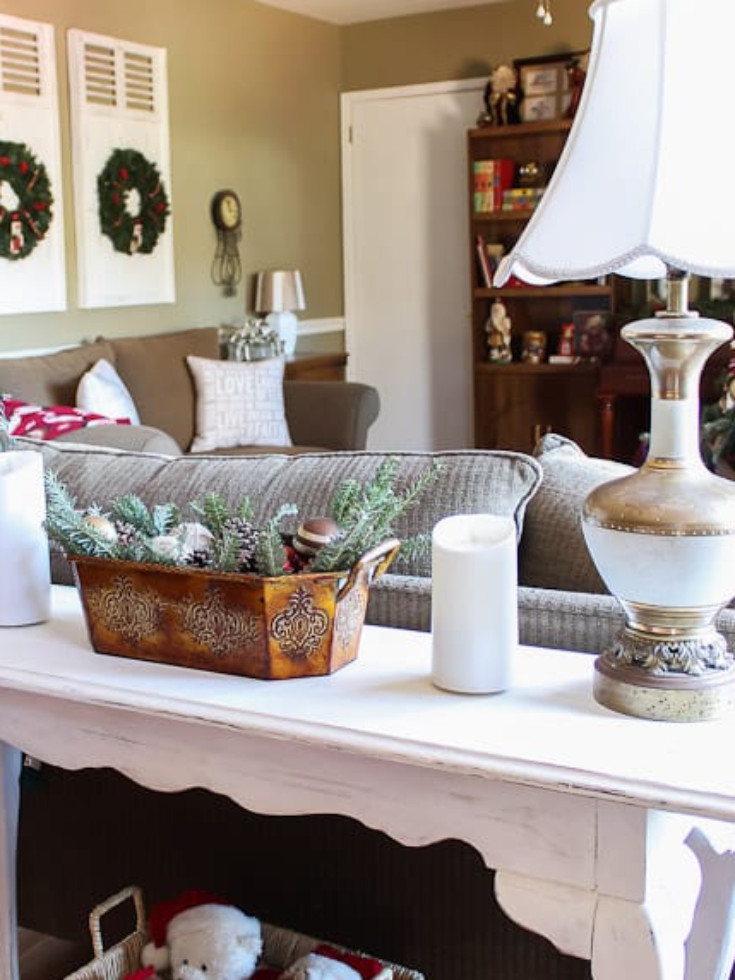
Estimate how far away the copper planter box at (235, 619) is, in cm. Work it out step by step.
Edge pixels: (71, 566), (399, 550)
Actual size ≈ 35.7 cm
Size in pixels = sqrt((399 - 71)^2 + (566 - 550)^2) = 328 px
Focal length ≈ 1270 px
Depth = focal length * actual size / size in pixels = 1270 * 35.7 / 328 = 138.2 cm
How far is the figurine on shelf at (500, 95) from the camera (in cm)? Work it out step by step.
Edge pixels: (503, 64), (500, 126)
Actual size ≈ 30.0 cm
Size in pixels = sqrt((503 - 500)^2 + (126 - 64)^2) = 62 px
Depth = focal length * actual size / size in pixels = 1270 * 30.0 / 62 = 614.5 cm
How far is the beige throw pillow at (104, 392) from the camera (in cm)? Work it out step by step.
Edge pixels: (104, 358), (104, 418)
Actual size ≈ 21.9 cm
Size in pixels = 418 - 358 = 60 px
Depth = focal length * actual size / size in pixels = 1270 * 21.9 / 60 = 463.6 cm
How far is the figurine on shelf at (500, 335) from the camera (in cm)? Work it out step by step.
Edge pixels: (497, 299), (499, 364)
Actual size ≈ 32.0 cm
Size in pixels = sqrt((499 - 497)^2 + (364 - 299)^2) = 65 px
Depth = focal length * actual size / size in pixels = 1270 * 32.0 / 65 = 625.2 cm
